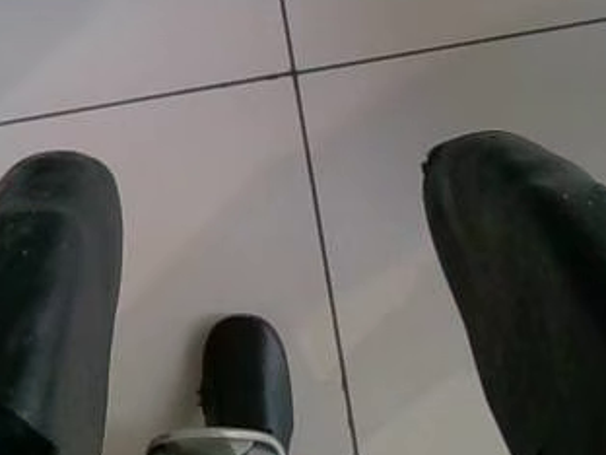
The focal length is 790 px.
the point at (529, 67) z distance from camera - 65.8 cm.
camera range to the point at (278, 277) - 66.1 cm.
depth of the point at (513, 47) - 65.8 cm.
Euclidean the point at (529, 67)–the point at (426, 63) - 8.1 cm.
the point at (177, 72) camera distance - 66.0 cm.
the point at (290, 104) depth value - 65.9 cm.
